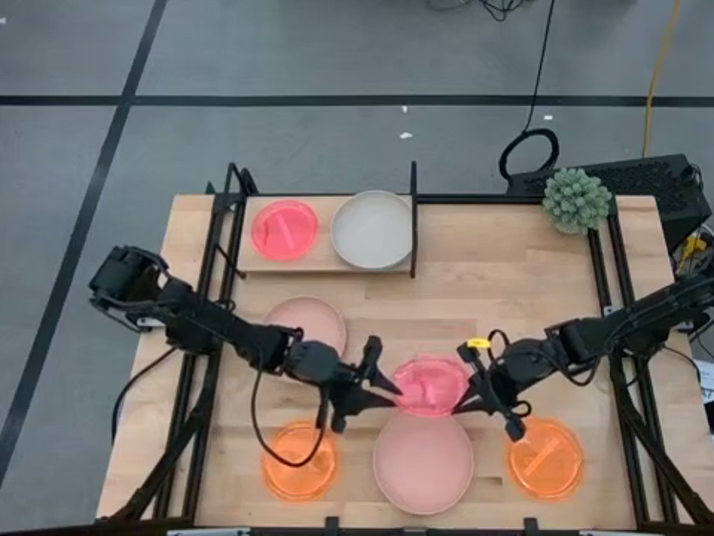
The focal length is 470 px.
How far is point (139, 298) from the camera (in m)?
0.715
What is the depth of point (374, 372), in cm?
83.3
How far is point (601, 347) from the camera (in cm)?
72.2
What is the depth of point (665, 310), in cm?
68.0
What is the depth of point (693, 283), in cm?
66.1
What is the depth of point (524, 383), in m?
0.769
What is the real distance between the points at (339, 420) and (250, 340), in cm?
21.3
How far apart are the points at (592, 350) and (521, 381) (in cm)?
12.3
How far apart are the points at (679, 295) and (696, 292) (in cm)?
2.3
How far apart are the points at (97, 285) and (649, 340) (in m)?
0.911
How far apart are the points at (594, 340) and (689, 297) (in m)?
0.145
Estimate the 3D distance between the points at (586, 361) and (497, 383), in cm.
14.4
